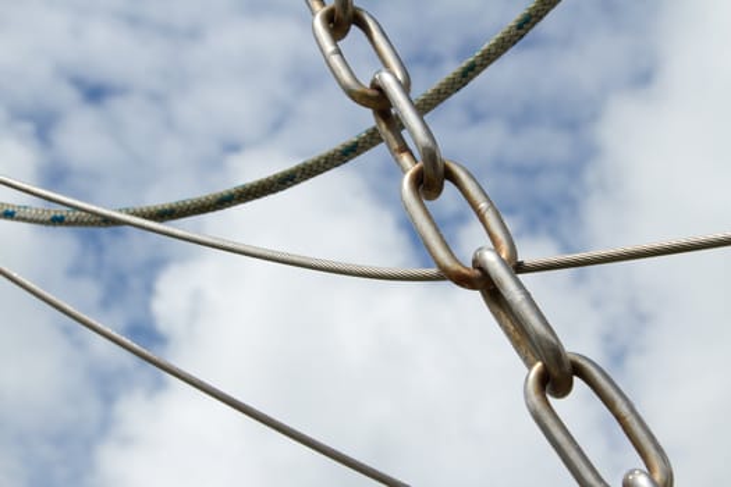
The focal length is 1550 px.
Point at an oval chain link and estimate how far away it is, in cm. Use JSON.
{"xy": [525, 322], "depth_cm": 49.9}
